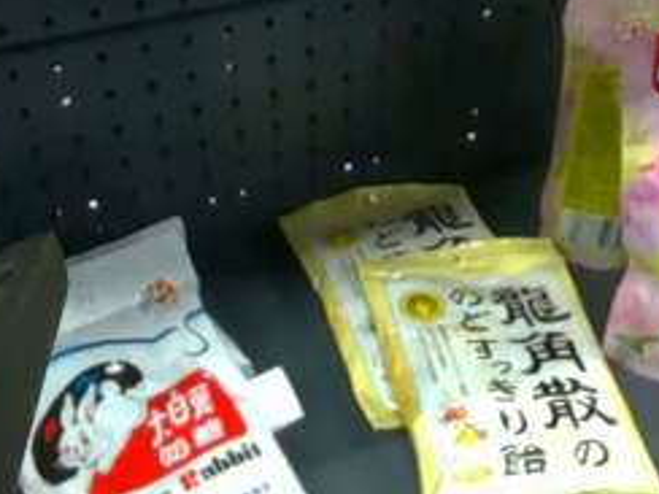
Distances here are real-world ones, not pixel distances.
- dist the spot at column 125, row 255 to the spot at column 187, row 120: 9.5 centimeters
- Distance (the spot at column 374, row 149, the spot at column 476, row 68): 8.7 centimeters
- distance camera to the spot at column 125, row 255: 51.0 centimeters
